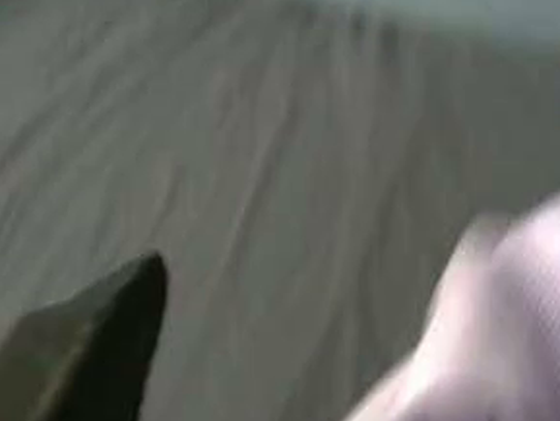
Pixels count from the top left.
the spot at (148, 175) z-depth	27.5 inches.
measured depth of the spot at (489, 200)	19.9 inches.
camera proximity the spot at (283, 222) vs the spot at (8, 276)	The spot at (283, 222).
